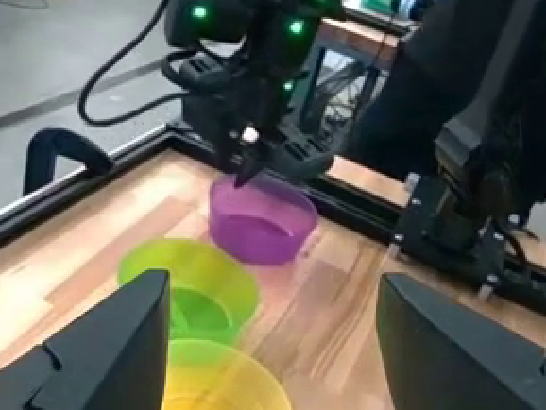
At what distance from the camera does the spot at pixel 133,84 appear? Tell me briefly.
Depth: 3129 mm.
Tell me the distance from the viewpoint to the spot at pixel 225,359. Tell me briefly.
Looks like 449 mm.
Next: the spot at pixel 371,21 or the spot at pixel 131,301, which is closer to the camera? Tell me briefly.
The spot at pixel 131,301.
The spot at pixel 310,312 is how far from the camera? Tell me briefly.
584 mm, roughly.
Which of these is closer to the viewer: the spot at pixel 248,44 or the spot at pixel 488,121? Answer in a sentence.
The nearer one is the spot at pixel 248,44.
